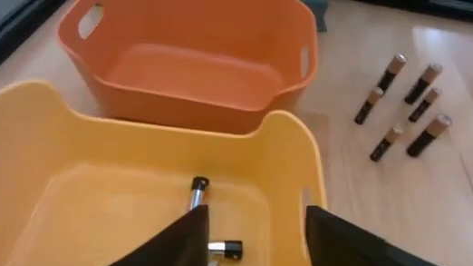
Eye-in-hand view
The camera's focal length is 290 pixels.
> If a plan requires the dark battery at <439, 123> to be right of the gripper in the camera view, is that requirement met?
yes
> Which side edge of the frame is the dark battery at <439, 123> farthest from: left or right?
left
